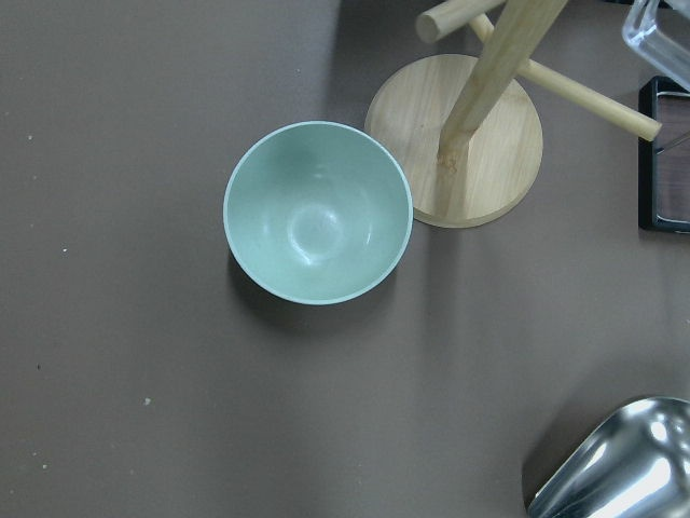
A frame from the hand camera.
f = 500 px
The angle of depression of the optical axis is 81°.
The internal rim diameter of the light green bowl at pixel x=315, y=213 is 4.9 inches.
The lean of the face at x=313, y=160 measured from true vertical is 37°.
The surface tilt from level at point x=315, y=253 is 2°.
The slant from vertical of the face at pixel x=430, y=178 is 88°.
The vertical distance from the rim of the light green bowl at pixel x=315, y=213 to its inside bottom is 1.8 inches.
